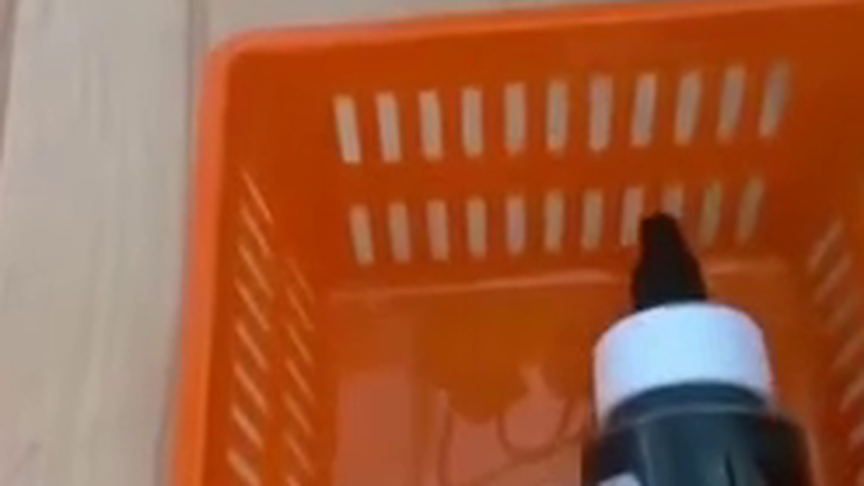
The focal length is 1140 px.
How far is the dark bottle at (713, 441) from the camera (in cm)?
16.1
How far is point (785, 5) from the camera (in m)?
0.171
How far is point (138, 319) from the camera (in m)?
0.226
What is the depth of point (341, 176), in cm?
19.7
